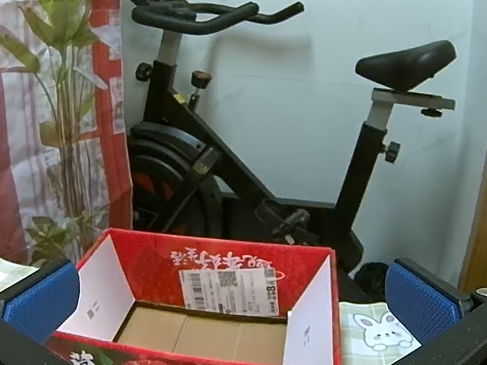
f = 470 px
- the box seen at (172, 312) distance to camera: 64.8cm.
- the white shipping label seen at (207, 289) overall length: 13.1cm.
- the white shipping label seen at (207, 289) camera range: 63.2cm.
- real distance the box seen at (172, 312) to the white shipping label seen at (207, 289): 6.9cm.
